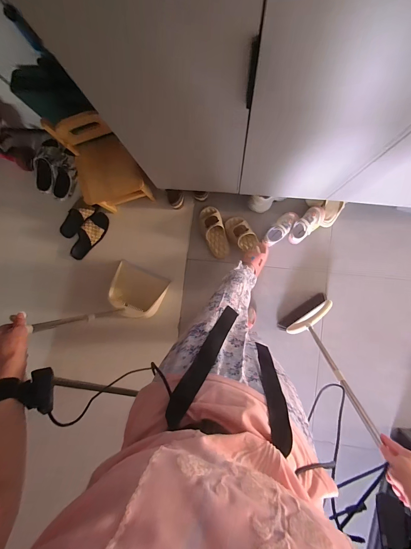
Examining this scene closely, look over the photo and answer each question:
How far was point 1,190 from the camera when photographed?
1452mm

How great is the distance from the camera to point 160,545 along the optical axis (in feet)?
0.521

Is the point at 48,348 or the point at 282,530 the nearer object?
the point at 282,530

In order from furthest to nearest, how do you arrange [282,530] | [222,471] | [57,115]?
[57,115] > [222,471] > [282,530]

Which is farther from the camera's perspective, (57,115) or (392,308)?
(392,308)

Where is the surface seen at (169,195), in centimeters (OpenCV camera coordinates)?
(-17.3, -37.7, 120.6)

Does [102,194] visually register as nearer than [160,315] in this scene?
Yes

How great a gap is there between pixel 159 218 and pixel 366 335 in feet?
3.778

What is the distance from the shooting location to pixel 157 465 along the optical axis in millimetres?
202

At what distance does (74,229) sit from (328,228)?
1.229 meters

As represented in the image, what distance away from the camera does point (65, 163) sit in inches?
47.89

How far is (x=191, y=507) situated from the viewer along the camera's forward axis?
0.178m

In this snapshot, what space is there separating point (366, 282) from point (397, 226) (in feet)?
0.969

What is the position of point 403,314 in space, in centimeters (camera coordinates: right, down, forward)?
(92.7, 18.8, 118.6)

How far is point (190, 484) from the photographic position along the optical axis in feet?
0.627

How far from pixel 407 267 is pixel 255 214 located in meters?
0.758

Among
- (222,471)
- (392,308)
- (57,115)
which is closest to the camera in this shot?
(222,471)

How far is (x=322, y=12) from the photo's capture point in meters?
0.575

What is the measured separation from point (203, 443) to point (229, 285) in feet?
1.450

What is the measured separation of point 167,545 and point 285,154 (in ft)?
3.314

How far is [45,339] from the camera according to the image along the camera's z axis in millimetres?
1188

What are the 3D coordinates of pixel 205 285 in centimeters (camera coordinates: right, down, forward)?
(0.1, 5.2, 125.0)

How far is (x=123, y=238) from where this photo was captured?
1.292 meters
